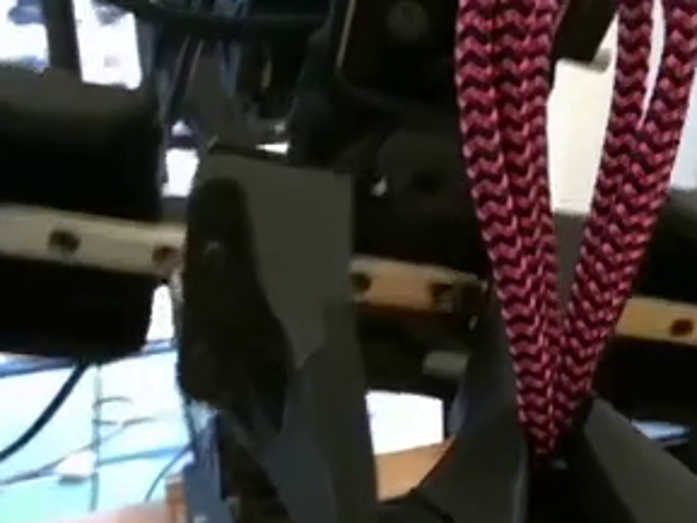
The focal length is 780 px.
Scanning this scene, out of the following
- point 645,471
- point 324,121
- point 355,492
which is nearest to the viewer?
point 645,471

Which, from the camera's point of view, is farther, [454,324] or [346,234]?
[454,324]

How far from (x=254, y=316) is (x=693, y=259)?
10.0cm

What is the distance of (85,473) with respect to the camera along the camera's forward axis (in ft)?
7.811

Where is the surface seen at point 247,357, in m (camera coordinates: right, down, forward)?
(-0.019, 0.019, 0.156)

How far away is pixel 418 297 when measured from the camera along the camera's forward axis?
182mm

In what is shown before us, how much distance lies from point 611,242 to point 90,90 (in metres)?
0.117

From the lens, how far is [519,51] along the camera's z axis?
8.5cm

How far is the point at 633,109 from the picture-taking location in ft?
0.294

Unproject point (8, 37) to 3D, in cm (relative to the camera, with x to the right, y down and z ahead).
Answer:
(-115.3, -77.0, 292.1)

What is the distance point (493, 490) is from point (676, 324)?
12.8cm

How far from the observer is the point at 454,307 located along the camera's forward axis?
0.183 metres

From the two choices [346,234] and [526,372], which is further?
[346,234]

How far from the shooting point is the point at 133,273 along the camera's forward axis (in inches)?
6.95

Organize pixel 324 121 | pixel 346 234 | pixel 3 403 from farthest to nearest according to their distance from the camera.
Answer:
pixel 3 403
pixel 324 121
pixel 346 234

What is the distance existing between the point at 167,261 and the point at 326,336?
52mm

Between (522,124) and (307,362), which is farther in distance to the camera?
(307,362)

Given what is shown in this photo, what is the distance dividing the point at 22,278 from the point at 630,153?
0.131m

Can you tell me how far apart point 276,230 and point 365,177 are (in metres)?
0.037

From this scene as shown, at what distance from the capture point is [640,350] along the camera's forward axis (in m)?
0.188

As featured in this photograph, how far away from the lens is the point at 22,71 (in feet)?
0.550

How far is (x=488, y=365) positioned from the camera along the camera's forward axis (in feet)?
0.510

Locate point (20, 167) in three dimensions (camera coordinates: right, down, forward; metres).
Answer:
(-0.061, -0.018, 0.160)
